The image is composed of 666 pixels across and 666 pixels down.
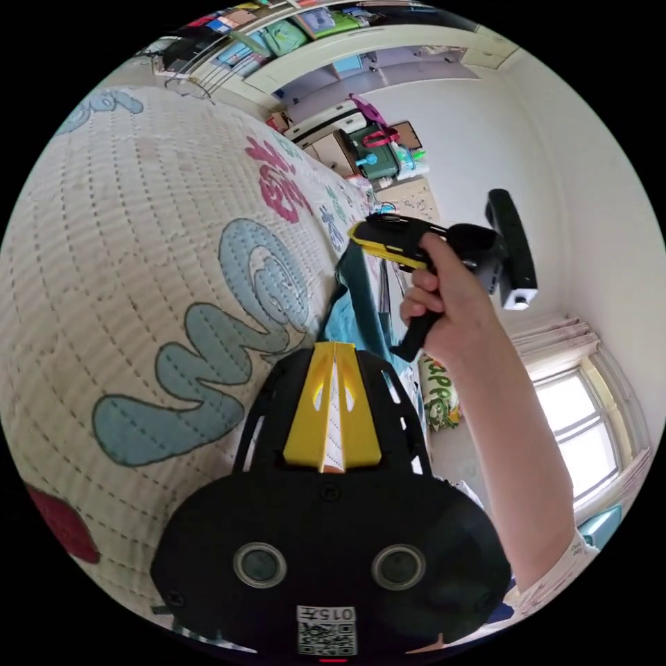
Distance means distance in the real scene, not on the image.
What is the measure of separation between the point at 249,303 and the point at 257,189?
0.177m

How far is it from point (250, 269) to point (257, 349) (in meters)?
0.085

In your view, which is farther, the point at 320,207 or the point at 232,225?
the point at 320,207

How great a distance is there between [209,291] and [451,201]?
10.705 ft

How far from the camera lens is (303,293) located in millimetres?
279

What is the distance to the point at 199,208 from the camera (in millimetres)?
126

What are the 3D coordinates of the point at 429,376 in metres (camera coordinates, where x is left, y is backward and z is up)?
(-1.042, -2.011, -0.403)

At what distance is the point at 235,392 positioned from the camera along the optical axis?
0.144 metres

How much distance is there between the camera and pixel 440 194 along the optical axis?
2066 mm

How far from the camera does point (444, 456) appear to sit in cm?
190.2

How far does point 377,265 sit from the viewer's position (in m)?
0.961

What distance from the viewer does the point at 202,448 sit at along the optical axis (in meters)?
0.102

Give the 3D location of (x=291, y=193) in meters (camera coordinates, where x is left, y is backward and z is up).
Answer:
(0.084, -0.305, 0.280)

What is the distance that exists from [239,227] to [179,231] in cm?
7.9

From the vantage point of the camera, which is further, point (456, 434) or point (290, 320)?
point (456, 434)

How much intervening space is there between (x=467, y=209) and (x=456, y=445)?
3.230 metres

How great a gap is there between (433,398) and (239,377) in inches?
84.32

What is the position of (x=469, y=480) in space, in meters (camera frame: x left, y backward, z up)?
(-1.480, -1.506, -1.551)

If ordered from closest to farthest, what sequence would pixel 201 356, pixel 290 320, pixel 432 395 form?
pixel 201 356 → pixel 290 320 → pixel 432 395

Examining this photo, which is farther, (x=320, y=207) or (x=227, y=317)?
(x=320, y=207)

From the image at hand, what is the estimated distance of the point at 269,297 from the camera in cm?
21.0

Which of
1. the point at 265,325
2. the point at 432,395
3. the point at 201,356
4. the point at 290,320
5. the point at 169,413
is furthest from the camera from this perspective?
the point at 432,395

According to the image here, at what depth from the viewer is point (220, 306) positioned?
146 mm
